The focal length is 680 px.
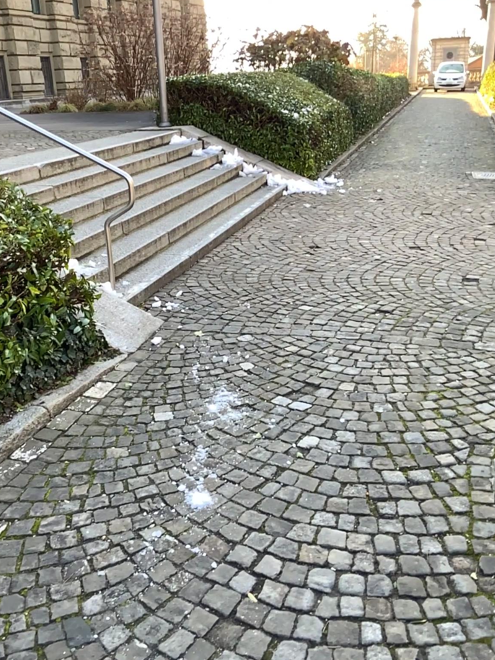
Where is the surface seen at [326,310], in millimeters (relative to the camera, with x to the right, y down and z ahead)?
(573, -137, 4932)

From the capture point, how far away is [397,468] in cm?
296

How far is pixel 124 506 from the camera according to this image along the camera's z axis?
9.04ft

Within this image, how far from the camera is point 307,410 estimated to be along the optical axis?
3.50 m

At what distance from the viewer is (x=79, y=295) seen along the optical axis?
159 inches

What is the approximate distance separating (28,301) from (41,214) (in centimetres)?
67

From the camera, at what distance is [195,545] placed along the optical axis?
2492 mm

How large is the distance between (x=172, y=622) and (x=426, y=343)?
107 inches

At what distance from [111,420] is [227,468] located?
0.79 metres

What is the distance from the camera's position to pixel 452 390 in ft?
12.0

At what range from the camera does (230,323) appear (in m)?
4.77

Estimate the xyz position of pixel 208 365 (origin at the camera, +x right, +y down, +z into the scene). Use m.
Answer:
(-0.24, 0.22, 4.11)

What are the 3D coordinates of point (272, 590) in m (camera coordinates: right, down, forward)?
(0.08, 0.87, 2.26)

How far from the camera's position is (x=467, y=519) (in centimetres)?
261

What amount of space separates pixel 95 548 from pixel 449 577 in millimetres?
1257

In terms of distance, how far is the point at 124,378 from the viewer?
3.95 meters

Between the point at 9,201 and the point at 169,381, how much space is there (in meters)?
1.42

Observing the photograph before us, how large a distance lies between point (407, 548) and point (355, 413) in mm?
1062
